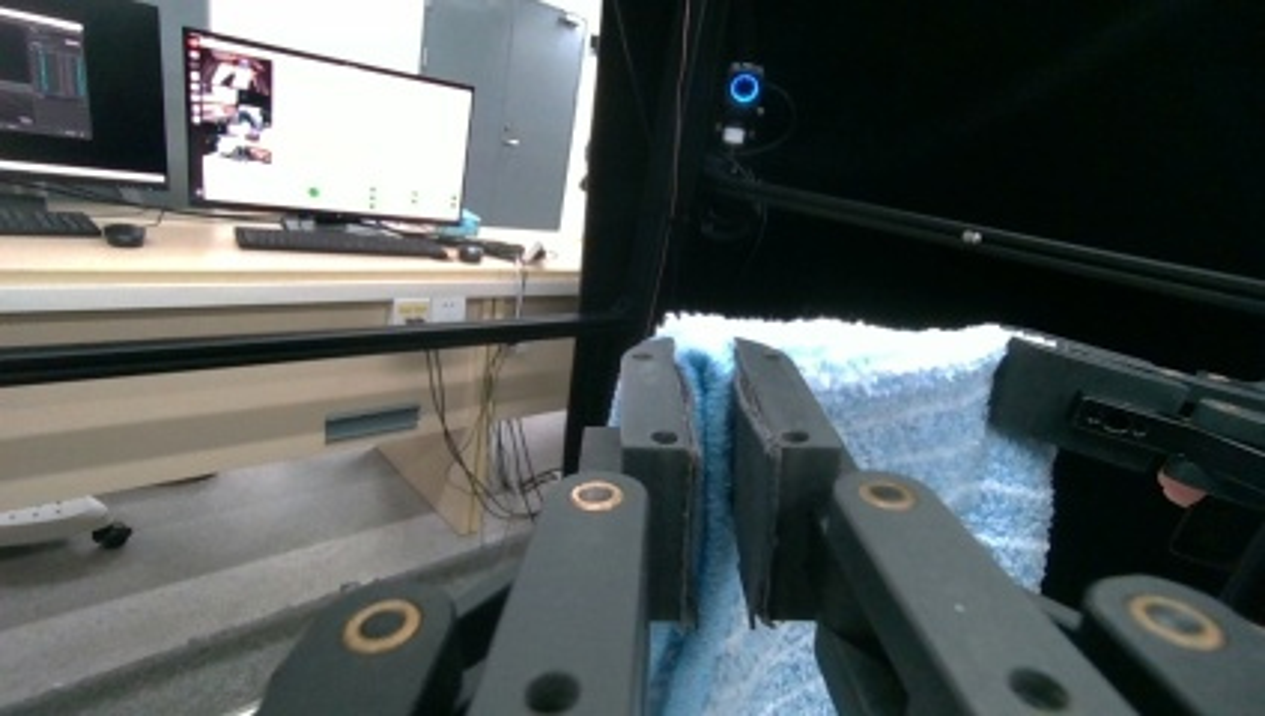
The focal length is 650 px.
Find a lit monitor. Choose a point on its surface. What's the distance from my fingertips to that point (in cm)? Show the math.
Where the fingertips would meet: at (688, 401), depth ≈ 11.4 cm
Lit monitor: at (320, 126), depth ≈ 147.1 cm
Forward = object depth − fingertip depth = 147.1 − 11.4 = 135.7 cm
Right of the fingertips ≈ -72.4 cm
Down from the fingertips ≈ -53.7 cm
Distance = √(forward² + right² + down²) = √(135.7² + (-72.4)² + (-53.7)²) = 162.9 cm
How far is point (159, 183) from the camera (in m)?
1.366
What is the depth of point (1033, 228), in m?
0.974
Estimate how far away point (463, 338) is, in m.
1.155
